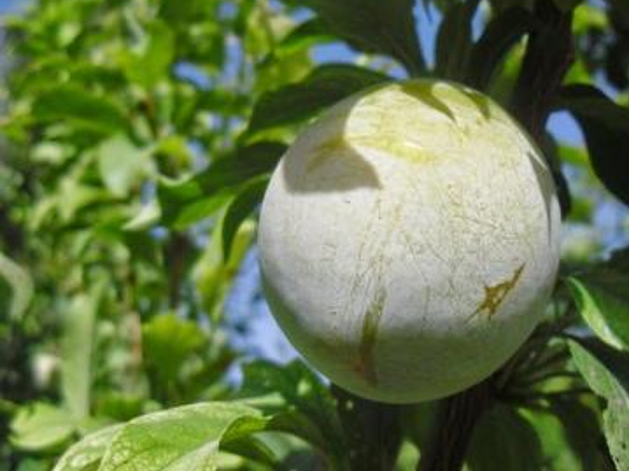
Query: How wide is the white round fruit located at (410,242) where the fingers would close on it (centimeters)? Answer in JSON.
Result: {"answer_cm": 4.6}
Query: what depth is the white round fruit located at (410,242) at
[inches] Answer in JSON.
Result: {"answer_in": 8.0}
